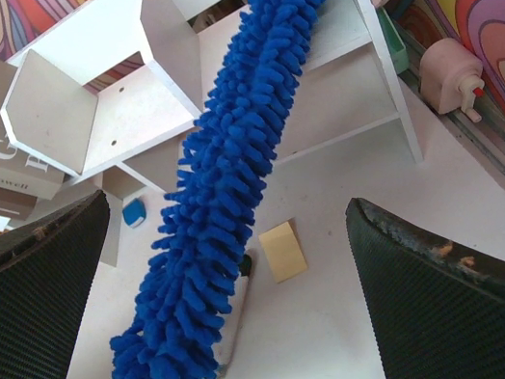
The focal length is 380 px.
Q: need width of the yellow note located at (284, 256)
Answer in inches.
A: 2.0 in
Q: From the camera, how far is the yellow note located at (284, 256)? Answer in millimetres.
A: 548 mm
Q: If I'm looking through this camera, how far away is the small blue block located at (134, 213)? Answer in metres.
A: 0.749 m
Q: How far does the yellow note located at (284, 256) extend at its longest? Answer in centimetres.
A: 7.5 cm
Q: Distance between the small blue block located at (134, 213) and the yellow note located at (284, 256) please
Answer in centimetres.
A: 33.6 cm
